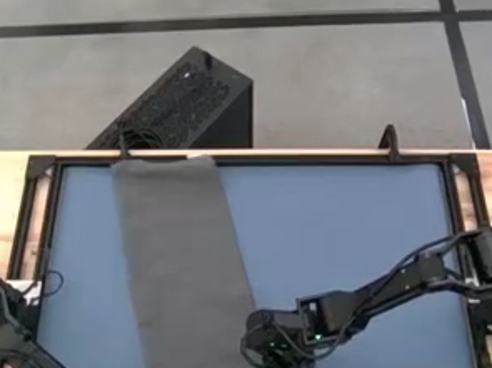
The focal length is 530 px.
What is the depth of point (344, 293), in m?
0.810
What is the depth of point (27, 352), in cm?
66.0
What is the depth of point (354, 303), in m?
0.795
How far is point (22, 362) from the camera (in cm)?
65.8
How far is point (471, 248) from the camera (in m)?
0.716
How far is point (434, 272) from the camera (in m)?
0.697
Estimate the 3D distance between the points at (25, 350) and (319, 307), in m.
0.430
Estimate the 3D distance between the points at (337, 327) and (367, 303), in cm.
6.3
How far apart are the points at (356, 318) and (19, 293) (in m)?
0.586
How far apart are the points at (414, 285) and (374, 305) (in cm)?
7.3
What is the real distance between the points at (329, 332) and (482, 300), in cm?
29.5
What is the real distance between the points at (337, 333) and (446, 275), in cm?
19.8
